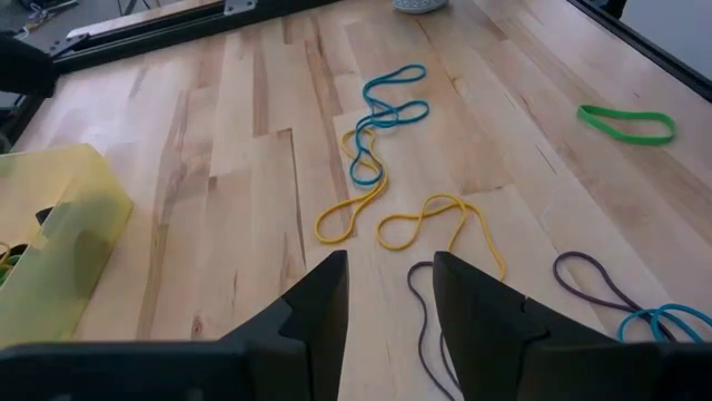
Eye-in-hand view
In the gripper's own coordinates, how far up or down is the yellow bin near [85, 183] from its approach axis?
Down by 0.029 meters
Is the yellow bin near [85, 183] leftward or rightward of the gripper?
Left
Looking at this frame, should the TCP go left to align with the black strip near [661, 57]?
No
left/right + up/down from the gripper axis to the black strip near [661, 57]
Right by 0.286 meters, up by 0.071 meters
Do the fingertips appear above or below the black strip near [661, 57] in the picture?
Below
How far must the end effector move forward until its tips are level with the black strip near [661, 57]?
0.283 meters
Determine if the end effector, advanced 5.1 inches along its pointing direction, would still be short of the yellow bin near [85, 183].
Yes
